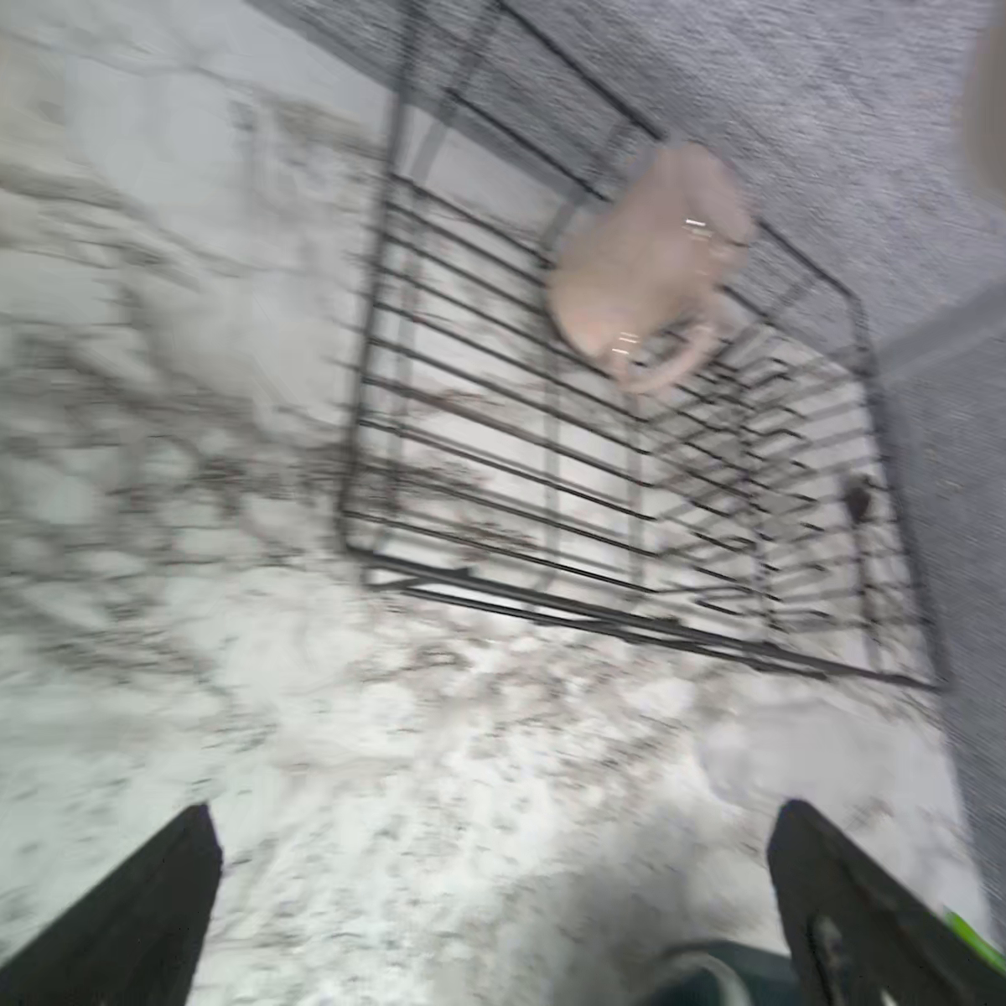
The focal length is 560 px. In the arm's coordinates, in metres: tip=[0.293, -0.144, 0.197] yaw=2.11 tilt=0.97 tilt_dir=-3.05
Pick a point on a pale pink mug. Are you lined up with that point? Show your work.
Pale pink mug: pixel (646, 262)
Where the gripper would land if lowered vertically: (256, 778)
Error right in the image: about 0.174 m
Error up in the image: about 0.275 m
Image right, in the arm's axes = (cos(yaw), sin(yaw)) = (cos(2.11), sin(2.11)) = (-0.513, 0.858)
Image up, in the arm's axes = (-sin(yaw), cos(yaw)) = (-0.858, -0.513)
Move = error right * image right + error up * image up = 0.174 * (-0.513, 0.858) + 0.275 * (-0.858, -0.513) = (-0.325, 0.008) m
New position = tip + move = (0.293, -0.144) + (-0.325, 0.008) = (-0.032, -0.136) m
Distance to move = sqrt((-0.325)^2 + 0.008^2) = 0.325 m
Lined up (within 0.02 m)? 0.325 >= 0.02, so no
